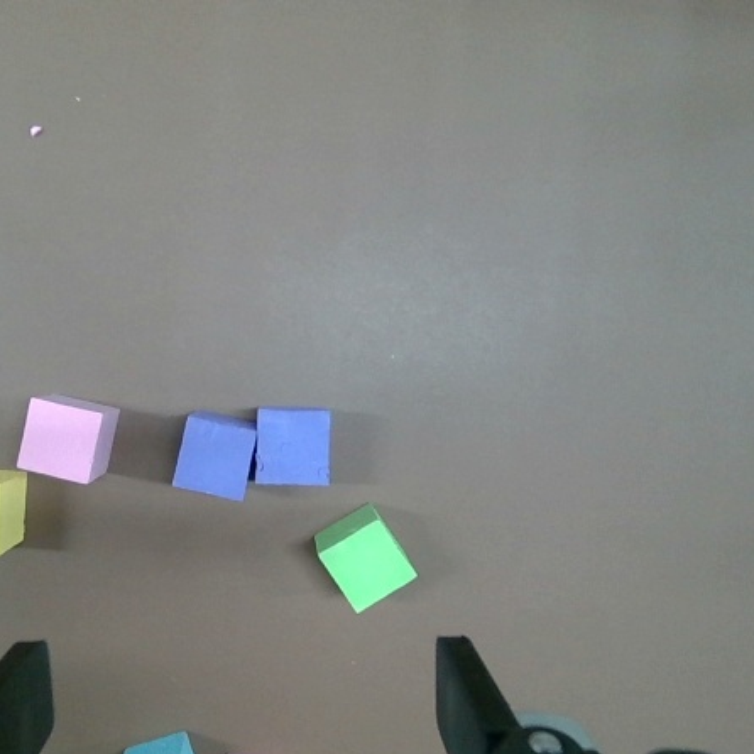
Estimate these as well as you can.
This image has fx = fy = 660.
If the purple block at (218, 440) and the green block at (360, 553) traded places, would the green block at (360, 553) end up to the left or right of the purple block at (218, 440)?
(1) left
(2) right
1
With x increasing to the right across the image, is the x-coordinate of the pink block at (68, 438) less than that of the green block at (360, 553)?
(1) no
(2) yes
2
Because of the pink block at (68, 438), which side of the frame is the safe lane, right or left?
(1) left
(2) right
2
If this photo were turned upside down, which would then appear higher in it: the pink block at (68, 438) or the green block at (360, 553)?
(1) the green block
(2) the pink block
1
